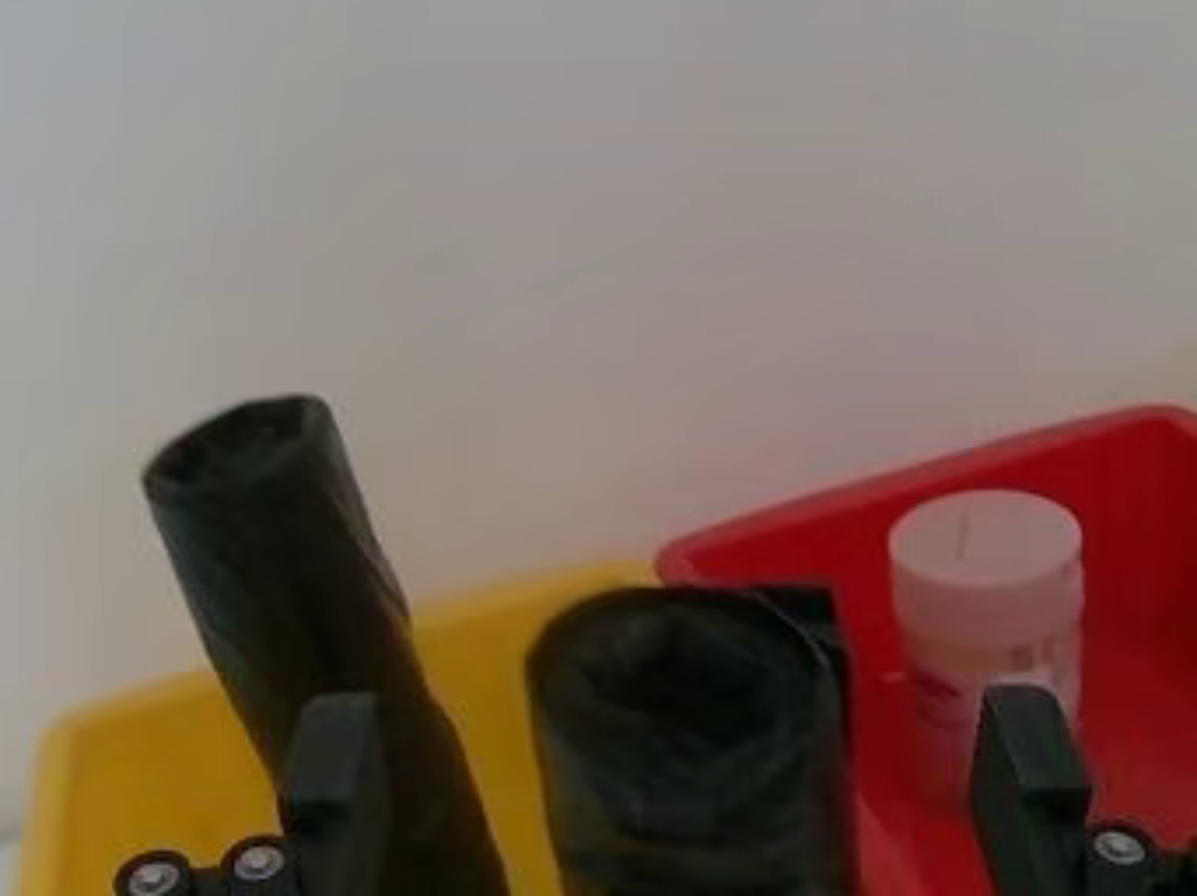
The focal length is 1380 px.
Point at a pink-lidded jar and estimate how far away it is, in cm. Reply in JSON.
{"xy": [992, 596], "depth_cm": 36.7}
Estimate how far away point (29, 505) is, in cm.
43.6
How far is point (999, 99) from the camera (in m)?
0.469
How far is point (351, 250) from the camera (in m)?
0.414
